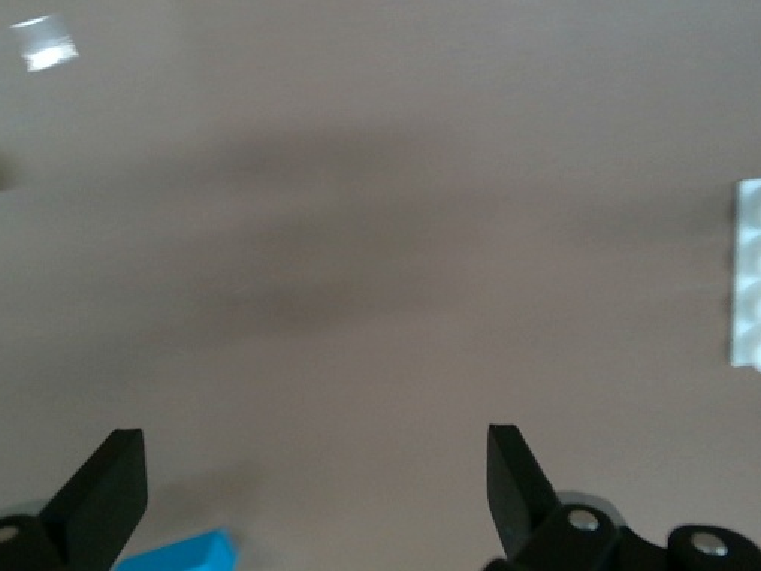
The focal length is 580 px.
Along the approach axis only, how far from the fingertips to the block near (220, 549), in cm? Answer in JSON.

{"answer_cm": 26.5}

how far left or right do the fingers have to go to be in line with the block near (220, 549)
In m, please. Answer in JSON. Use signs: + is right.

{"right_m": -0.096}

